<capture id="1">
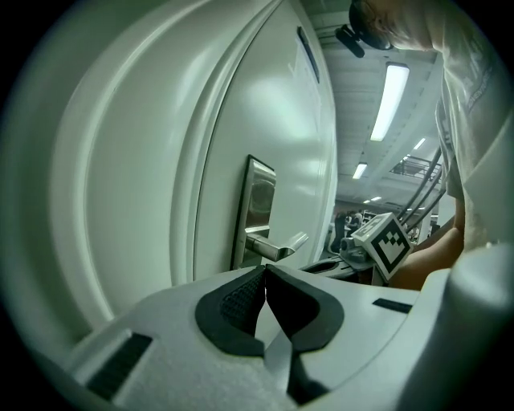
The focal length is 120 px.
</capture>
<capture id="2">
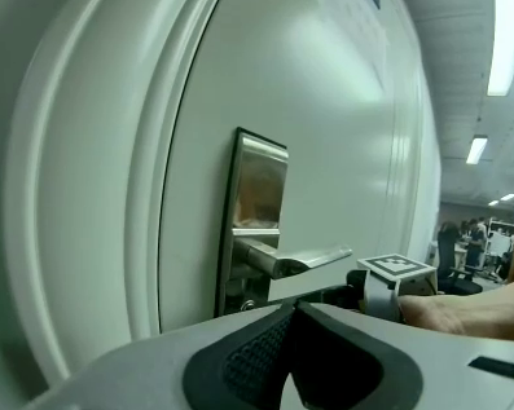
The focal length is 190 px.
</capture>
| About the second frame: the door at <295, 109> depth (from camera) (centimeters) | 23.7 |
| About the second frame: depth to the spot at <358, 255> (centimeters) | 42.4 |
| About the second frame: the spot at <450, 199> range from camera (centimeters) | 284.6 |
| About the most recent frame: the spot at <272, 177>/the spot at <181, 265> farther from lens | spot at <272, 177> |
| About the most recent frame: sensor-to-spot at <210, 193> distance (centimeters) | 18.6 |
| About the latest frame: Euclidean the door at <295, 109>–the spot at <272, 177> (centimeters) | 10.3 |
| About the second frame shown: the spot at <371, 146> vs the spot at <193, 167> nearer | spot at <193, 167> |
